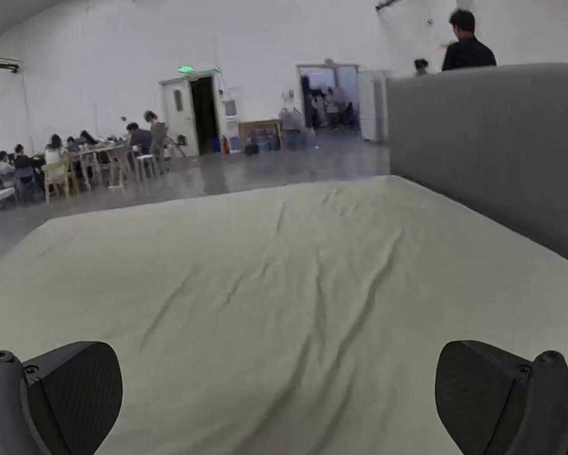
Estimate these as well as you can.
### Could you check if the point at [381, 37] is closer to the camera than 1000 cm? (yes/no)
yes

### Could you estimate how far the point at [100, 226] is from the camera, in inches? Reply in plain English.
The camera sees the point at [100, 226] at a depth of 41.9 in.

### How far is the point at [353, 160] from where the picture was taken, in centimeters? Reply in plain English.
Along the camera's viewing axis, the point at [353, 160] is 493.3 cm out.

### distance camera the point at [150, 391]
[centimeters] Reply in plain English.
The point at [150, 391] sits 35.1 cm from the camera.

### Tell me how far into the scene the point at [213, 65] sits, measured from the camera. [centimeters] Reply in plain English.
From the viewpoint of this photo, the point at [213, 65] is 622.4 cm away.

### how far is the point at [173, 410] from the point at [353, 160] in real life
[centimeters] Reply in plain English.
The Euclidean distance from the point at [353, 160] to the point at [173, 410] measures 504.3 cm.

